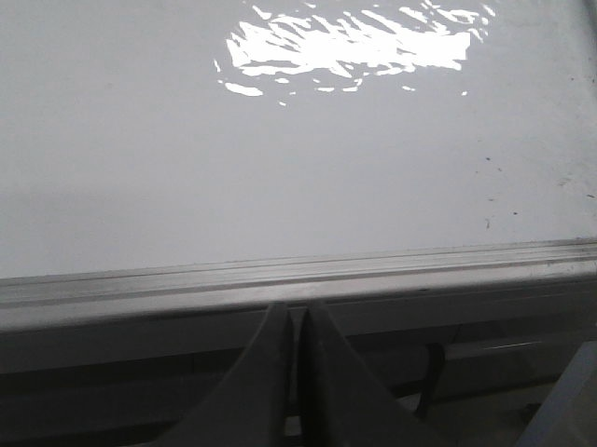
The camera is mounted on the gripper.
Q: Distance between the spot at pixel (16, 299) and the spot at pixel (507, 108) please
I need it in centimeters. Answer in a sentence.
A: The Euclidean distance from the spot at pixel (16, 299) to the spot at pixel (507, 108) measures 22.5 cm.
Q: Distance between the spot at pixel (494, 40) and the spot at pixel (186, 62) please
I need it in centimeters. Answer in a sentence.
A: The Euclidean distance from the spot at pixel (494, 40) to the spot at pixel (186, 62) measures 14.9 cm.
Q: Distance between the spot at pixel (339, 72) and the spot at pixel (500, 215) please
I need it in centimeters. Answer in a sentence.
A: The Euclidean distance from the spot at pixel (339, 72) to the spot at pixel (500, 215) measures 10.0 cm.
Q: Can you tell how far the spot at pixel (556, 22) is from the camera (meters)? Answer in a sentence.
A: Relative to the camera, the spot at pixel (556, 22) sits at a depth of 0.237 m.
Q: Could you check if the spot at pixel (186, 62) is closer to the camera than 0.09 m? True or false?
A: False
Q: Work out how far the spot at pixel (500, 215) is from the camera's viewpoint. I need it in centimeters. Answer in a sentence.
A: The distance between the lens and the spot at pixel (500, 215) is 21.5 cm.
